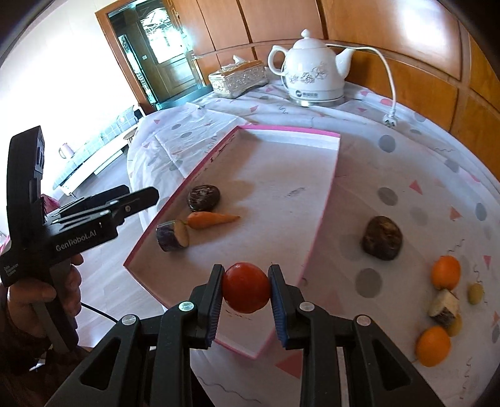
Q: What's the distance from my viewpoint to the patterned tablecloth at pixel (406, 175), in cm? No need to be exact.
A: 20 cm.
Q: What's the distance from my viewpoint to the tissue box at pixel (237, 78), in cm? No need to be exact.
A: 49 cm.
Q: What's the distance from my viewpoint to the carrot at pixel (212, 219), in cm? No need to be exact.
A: 22 cm.
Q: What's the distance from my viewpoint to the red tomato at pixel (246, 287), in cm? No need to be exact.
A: 10 cm.
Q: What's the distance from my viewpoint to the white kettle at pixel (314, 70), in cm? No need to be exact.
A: 30 cm.
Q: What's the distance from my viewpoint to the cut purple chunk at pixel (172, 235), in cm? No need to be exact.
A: 20 cm.
